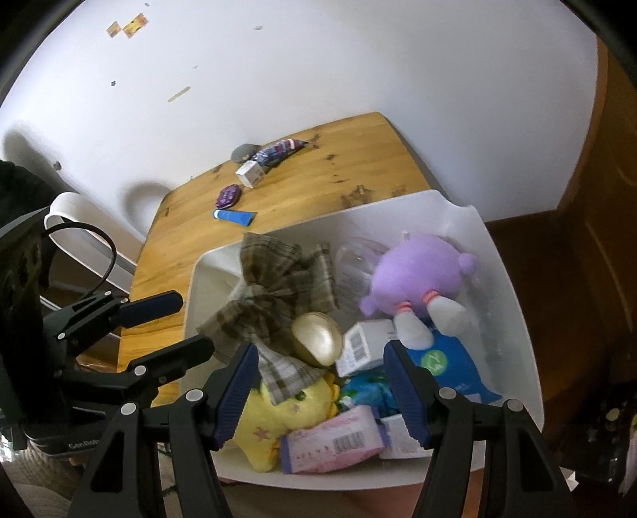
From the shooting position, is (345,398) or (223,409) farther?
(345,398)

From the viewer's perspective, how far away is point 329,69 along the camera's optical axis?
0.40 meters

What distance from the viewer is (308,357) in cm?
22.6

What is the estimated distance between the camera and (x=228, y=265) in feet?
0.95

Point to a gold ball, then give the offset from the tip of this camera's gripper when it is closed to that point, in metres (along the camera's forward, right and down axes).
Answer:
(316, 339), offset (0.095, -0.003, 0.024)

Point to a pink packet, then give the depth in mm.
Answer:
(334, 438), 165 mm

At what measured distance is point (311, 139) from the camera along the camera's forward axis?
501mm

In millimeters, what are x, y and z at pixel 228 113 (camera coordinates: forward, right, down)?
(483, -225, -401)

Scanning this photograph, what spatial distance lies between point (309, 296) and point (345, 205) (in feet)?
0.59

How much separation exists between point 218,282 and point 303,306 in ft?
0.41

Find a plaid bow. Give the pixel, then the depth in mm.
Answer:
(278, 287), 241 mm

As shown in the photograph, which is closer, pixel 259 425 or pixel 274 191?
pixel 259 425

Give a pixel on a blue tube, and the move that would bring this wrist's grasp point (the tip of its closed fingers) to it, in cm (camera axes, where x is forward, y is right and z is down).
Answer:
[235,215], offset (30.3, -15.7, -14.7)

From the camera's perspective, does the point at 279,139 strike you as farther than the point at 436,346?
Yes

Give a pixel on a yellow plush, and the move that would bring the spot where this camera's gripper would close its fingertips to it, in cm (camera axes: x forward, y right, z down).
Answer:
(275, 414), offset (6.0, -4.0, 8.8)

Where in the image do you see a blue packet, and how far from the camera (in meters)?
[450,366], 0.178 meters

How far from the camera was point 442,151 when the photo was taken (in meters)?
0.57

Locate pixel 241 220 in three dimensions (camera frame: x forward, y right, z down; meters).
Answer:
(0.423, -0.140, -0.099)

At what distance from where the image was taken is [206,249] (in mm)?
427

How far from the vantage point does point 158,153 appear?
21.17 inches

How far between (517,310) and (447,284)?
66mm

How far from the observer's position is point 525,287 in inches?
29.87

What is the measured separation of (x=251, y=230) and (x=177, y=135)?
415mm
